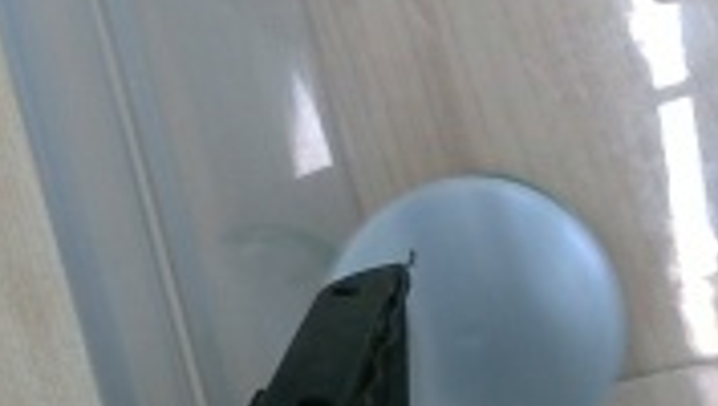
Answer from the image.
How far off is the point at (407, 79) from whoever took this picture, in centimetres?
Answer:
17.3 centimetres
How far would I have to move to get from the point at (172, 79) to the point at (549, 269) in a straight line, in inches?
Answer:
3.2 inches
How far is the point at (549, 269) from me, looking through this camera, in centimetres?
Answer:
16.4 centimetres
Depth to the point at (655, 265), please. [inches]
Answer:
6.5 inches
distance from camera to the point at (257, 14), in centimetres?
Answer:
17.8 centimetres
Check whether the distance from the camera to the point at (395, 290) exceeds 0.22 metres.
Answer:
No
